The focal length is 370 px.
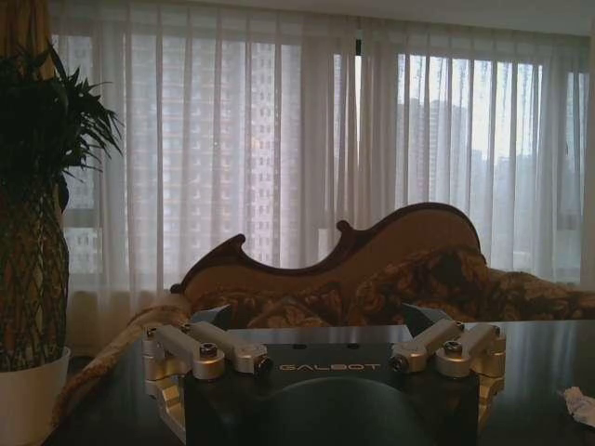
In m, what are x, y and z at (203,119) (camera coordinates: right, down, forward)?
(-0.625, -0.713, 2.396)

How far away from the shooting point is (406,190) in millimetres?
2650

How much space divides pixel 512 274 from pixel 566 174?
163.1 cm

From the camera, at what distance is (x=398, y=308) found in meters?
1.670

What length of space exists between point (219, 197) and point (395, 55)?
1.602m

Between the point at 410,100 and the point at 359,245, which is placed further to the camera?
the point at 410,100

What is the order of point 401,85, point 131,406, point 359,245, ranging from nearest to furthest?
point 131,406 → point 359,245 → point 401,85

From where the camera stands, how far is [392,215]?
198.3 centimetres

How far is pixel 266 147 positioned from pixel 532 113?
6.683 ft

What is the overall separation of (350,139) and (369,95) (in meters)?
0.353

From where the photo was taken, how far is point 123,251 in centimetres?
237.4

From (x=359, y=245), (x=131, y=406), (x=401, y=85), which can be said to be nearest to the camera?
(x=131, y=406)

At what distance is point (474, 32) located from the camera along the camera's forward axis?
2.661 meters

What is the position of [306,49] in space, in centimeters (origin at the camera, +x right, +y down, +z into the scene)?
(5.3, -120.9, 246.9)

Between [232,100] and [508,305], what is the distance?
197.6 centimetres

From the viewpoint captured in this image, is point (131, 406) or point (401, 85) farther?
point (401, 85)

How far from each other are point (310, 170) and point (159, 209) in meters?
1.034

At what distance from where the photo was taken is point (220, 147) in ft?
7.937

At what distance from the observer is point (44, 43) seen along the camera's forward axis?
210.3 cm

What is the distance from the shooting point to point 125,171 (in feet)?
7.711

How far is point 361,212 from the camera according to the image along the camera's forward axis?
8.523 ft

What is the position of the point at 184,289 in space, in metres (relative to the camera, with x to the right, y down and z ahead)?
(-0.565, 0.305, 1.814)

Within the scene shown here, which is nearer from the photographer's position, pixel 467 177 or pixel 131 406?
pixel 131 406
